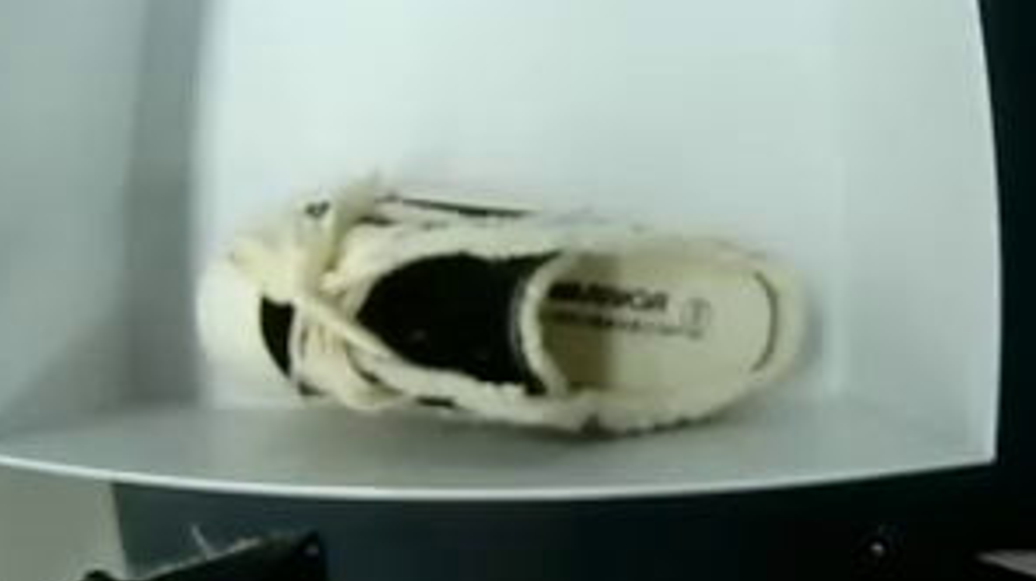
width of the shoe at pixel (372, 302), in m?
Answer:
0.074 m
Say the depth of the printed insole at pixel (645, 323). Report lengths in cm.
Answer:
Roughly 31.8 cm from the viewpoint.
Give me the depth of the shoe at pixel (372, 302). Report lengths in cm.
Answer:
I'd say 28.2 cm.
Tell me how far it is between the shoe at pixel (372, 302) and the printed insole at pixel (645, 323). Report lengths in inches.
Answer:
Approximately 4.5 in.
